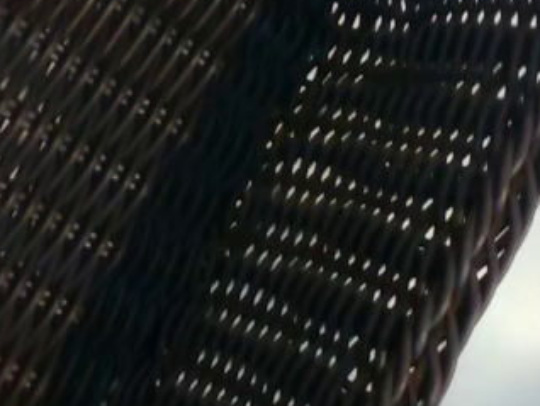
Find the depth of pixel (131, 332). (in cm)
23 cm
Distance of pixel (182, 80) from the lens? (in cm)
24 cm
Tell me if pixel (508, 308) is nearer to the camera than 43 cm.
yes
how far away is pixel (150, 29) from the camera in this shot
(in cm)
23 cm
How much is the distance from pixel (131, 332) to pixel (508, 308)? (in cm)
13 cm
